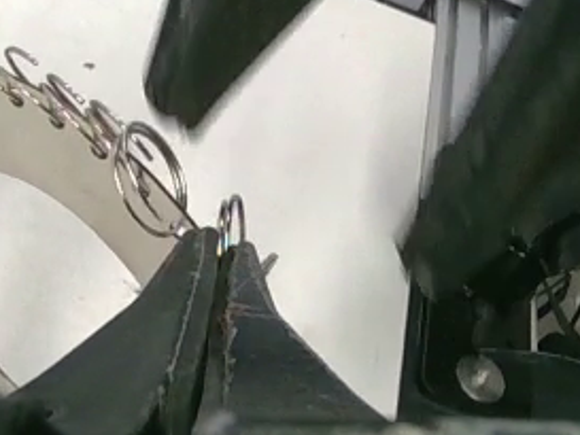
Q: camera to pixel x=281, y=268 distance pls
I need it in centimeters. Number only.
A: 50.3
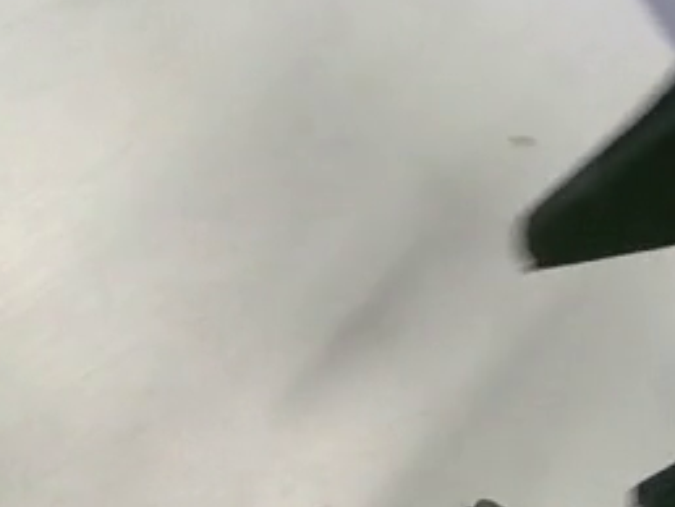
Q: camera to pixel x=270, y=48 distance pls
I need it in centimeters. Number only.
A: 46.0
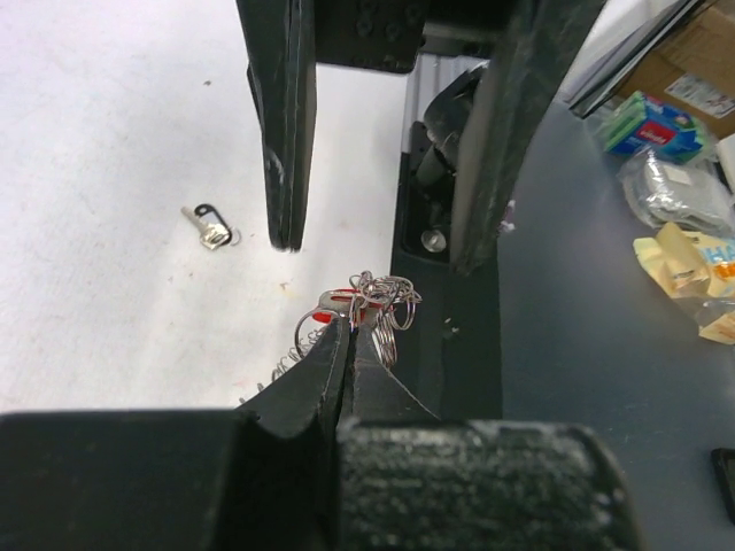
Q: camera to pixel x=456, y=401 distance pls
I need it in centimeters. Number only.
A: 44.1
